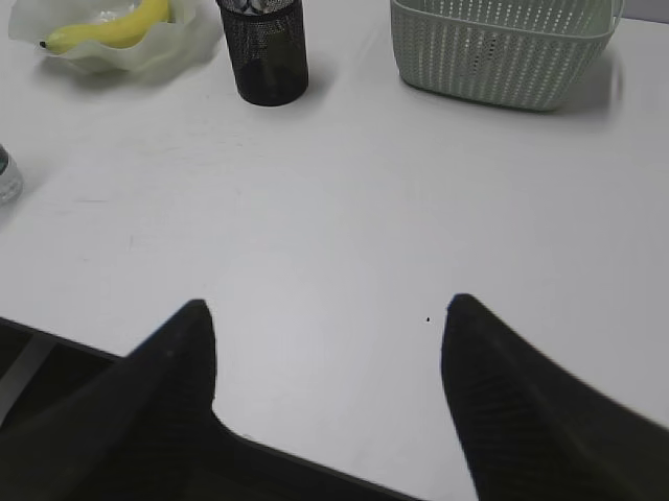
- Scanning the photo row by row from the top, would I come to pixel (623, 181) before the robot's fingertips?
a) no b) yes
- b
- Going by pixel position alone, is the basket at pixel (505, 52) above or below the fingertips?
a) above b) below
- a
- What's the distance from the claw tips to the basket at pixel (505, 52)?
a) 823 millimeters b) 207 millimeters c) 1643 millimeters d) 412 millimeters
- d
